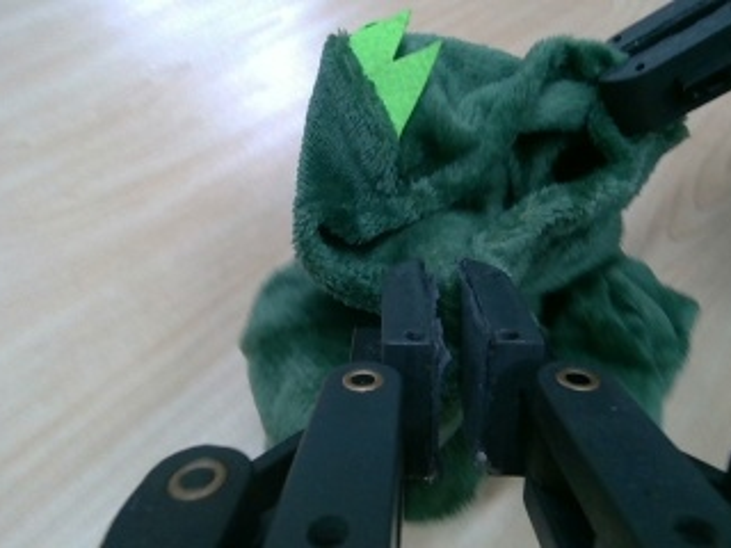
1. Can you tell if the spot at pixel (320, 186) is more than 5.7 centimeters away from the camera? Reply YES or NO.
YES
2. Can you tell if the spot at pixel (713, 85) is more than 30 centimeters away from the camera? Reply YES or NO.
NO
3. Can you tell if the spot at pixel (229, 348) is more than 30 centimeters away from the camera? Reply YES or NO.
NO
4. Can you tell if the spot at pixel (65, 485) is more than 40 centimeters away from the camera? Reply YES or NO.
NO
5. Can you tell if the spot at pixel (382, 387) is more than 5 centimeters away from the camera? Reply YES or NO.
YES
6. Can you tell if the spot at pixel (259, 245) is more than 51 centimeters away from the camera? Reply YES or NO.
NO
